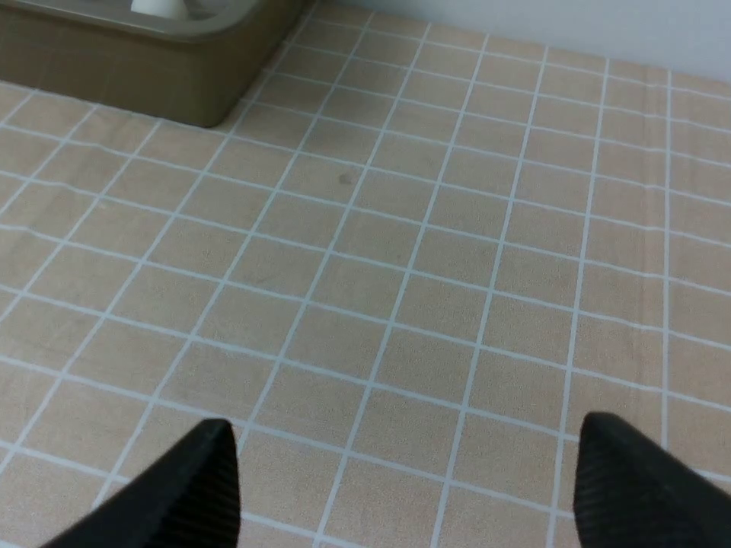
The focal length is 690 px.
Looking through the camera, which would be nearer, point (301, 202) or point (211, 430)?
point (211, 430)

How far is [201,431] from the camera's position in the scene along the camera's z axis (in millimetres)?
108

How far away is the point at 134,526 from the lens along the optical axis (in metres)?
0.081

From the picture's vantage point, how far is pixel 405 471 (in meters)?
0.316

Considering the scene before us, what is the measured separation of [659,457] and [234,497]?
0.066 meters

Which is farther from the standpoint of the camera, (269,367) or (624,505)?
(269,367)

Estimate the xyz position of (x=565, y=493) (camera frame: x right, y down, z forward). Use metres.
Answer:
(0.091, 0.100, 0.311)

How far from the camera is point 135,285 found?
38.4cm

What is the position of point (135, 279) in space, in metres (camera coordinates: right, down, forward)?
(-0.127, 0.003, 0.386)

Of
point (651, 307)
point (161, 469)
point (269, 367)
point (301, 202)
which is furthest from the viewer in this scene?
point (301, 202)

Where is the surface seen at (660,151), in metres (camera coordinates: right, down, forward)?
(0.205, -0.086, 0.478)

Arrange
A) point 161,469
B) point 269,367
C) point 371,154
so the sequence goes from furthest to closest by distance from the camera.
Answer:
point 371,154
point 269,367
point 161,469

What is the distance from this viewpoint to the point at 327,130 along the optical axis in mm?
479

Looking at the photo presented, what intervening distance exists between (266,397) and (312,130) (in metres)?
0.212

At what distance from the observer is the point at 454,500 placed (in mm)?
308

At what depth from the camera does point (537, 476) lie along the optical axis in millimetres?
316

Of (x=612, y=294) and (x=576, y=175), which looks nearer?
(x=612, y=294)

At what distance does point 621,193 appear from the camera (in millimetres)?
447

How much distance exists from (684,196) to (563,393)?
0.184 metres

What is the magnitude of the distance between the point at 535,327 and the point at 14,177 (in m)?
0.328

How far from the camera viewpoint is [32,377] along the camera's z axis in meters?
0.344

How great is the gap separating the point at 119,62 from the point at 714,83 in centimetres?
43.5

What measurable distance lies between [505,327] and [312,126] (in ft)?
0.670
